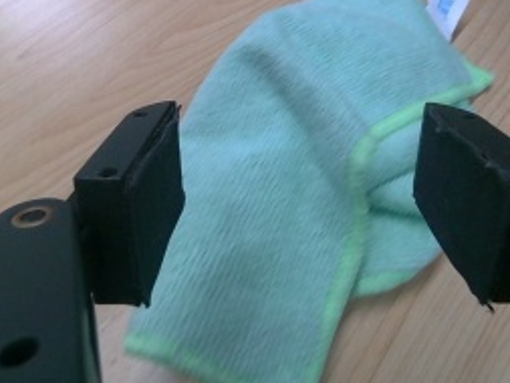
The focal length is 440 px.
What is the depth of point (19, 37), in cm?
25.0
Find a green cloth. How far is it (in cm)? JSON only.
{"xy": [303, 234], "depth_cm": 16.4}
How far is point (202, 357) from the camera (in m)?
0.140
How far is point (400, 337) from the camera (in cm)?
16.5
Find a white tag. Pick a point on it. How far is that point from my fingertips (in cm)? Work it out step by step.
Where the fingertips would meet: pixel (311, 149), depth ≈ 11.2 cm
White tag: pixel (448, 1), depth ≈ 23.6 cm
Forward = object depth − fingertip depth = 23.6 − 11.2 = 12.4 cm
Right of the fingertips ≈ 8.5 cm
Down from the fingertips ≈ -7.8 cm
Total distance = √(forward² + right² + down²) = √(12.4² + 8.5² + (-7.8)²) = 16.9 cm
